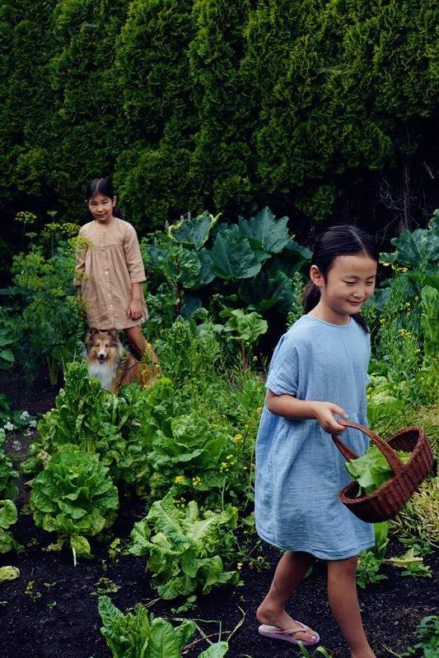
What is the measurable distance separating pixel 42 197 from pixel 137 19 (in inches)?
76.5

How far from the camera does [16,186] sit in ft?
26.4

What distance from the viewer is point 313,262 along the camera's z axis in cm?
299

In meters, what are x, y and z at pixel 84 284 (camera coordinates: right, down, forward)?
(-0.95, -0.32, 5.94)

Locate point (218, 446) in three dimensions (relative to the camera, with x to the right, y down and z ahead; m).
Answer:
(0.00, 0.58, 4.16)

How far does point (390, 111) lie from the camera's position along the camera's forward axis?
6734 millimetres

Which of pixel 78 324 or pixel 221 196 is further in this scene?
pixel 221 196

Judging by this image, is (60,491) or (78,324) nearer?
(60,491)

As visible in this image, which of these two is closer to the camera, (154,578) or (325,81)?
(154,578)

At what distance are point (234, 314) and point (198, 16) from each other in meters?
2.79

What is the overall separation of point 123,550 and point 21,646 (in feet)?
2.66

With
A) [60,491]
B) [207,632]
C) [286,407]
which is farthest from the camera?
[60,491]

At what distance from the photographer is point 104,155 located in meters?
7.84

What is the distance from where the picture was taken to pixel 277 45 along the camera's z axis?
273 inches

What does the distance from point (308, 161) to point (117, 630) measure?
16.5 feet

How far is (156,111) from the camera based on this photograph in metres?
7.57

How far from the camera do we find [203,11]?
708 cm

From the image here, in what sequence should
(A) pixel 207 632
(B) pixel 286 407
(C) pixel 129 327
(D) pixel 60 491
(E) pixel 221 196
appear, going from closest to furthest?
(B) pixel 286 407 < (A) pixel 207 632 < (D) pixel 60 491 < (C) pixel 129 327 < (E) pixel 221 196

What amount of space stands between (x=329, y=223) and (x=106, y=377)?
9.19 ft

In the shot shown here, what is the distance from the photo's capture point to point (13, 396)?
20.6ft

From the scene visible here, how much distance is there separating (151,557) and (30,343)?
2.66 metres

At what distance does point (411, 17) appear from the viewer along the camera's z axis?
6.51m

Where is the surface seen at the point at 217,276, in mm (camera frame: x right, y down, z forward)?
(-14, -430, 6945)
